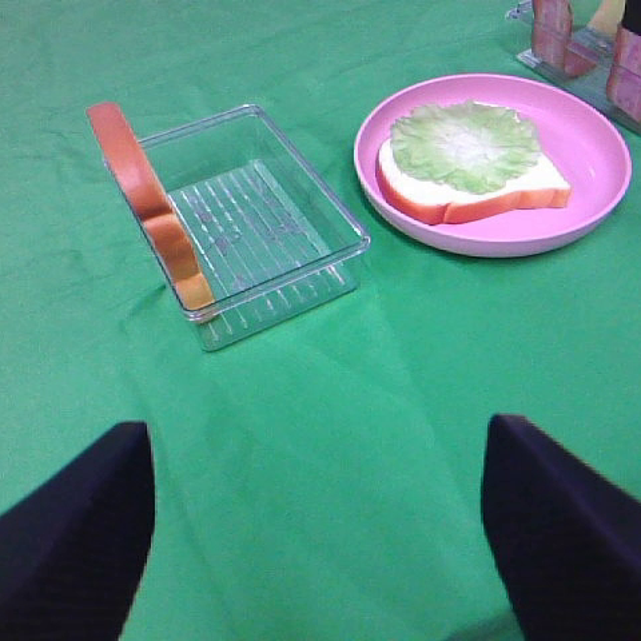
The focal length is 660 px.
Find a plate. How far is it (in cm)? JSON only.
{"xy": [580, 140], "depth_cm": 54.7}
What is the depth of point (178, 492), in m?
0.378
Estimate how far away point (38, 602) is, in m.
0.073
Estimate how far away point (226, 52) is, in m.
0.701
